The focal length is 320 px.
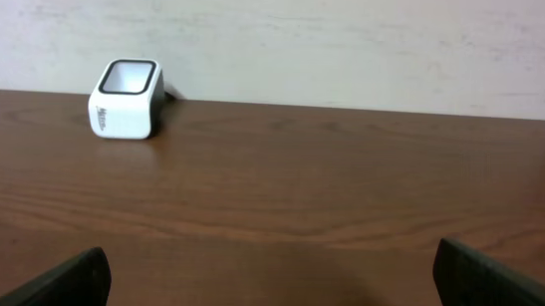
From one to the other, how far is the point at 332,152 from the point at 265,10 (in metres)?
0.259

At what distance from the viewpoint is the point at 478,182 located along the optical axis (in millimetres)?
427

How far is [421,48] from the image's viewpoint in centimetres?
56.1

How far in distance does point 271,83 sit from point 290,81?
0.035 meters

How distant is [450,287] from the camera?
8.9cm

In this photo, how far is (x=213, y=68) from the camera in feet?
1.909

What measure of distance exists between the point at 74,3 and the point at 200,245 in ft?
1.582

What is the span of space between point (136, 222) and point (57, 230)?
0.249ft

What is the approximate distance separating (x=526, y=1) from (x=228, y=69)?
19.55 inches

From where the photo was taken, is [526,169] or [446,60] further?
[446,60]

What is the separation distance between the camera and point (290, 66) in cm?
57.9

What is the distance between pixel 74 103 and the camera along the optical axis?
1.881ft

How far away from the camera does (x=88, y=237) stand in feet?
1.011

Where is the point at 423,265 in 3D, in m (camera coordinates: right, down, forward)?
(0.142, 0.105, 0.303)

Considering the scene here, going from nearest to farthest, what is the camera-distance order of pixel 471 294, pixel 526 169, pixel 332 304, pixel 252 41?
pixel 471 294 → pixel 332 304 → pixel 526 169 → pixel 252 41

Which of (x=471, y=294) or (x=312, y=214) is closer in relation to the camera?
(x=471, y=294)

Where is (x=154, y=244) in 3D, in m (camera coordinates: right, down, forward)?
(-0.113, 0.088, 0.306)

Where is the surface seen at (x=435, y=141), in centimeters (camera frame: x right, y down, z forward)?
(26.3, -1.9, 52.4)

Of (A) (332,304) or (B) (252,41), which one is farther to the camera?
(B) (252,41)

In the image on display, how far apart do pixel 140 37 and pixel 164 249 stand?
408 mm

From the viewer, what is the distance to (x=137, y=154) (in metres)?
0.439

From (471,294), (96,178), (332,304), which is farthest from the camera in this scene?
(96,178)

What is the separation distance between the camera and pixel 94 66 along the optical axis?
0.583m
